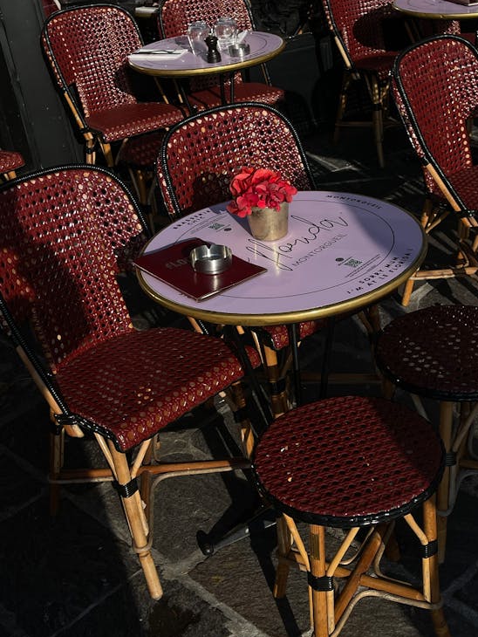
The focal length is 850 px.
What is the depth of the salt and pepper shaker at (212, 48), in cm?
459.8
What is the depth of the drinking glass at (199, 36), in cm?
473.4
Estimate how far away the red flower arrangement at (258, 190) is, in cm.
250.8
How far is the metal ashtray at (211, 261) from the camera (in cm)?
240.4
